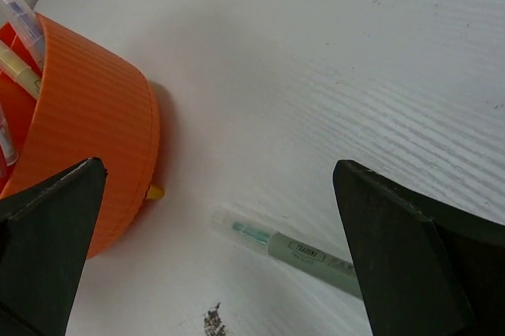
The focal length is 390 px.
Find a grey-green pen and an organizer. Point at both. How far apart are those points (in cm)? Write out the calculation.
Grey-green pen: at (329, 268), depth ≈ 16.1 cm
Organizer: at (96, 110), depth ≈ 20.2 cm
Offset across the image ≈ 12.8 cm
Depth offset = 20.2 - 16.1 = 4.1 cm
Straight-line distance = sqrt(offset across the image^2 + depth offset^2) = sqrt(12.8^2 + 4.1^2) = 13.4 cm
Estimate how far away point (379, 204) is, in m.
0.105
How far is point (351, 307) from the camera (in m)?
0.153
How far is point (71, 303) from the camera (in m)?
0.119
